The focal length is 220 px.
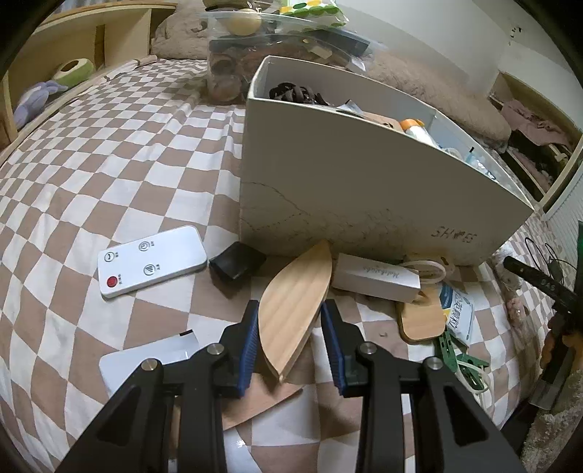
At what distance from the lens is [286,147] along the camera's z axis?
10.0 cm

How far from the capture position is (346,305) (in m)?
0.154

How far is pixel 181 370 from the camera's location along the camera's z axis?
64 mm

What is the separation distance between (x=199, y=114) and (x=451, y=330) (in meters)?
0.448

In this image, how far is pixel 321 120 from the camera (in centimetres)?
8.8

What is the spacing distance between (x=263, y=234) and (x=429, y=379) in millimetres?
129

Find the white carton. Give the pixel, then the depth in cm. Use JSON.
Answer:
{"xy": [375, 278], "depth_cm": 14.5}

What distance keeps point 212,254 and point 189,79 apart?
0.540 metres

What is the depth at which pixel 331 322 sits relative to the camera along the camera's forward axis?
0.093 metres

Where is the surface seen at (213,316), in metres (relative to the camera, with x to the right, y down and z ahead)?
(-0.048, 0.042, 0.130)

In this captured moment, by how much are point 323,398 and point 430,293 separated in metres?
0.123

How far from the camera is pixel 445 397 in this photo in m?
0.046

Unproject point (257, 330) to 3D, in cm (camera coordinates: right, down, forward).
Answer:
(-1.5, 3.8, 10.1)

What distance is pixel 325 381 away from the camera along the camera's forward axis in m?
0.118

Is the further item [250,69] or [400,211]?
[250,69]

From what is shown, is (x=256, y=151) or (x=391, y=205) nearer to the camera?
(x=256, y=151)

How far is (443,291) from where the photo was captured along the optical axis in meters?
0.174

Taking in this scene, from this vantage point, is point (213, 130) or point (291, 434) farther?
point (213, 130)
